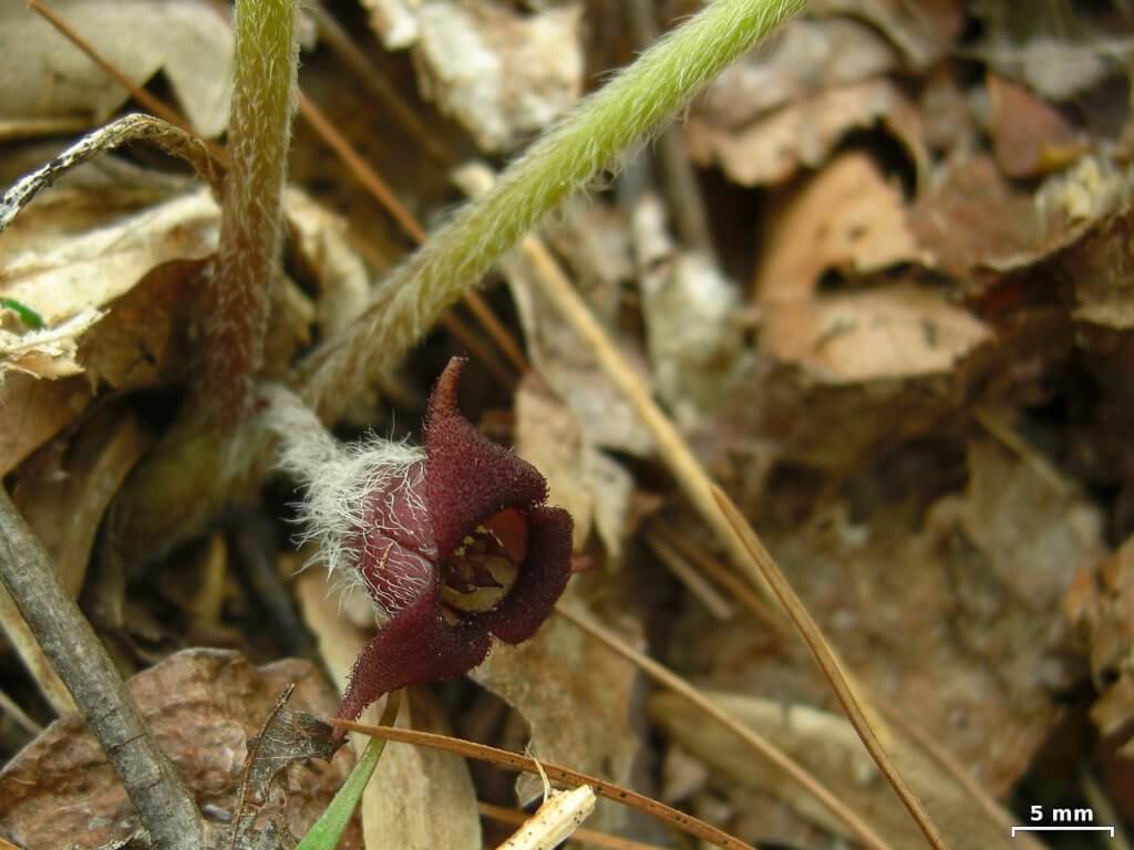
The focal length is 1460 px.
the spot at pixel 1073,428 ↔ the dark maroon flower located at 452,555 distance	4.4 cm.
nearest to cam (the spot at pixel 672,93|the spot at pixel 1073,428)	The spot at pixel 672,93.
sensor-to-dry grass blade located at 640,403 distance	8.9 cm.
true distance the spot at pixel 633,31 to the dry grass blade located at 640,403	2.8 cm.
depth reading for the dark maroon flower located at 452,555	7.0 cm.
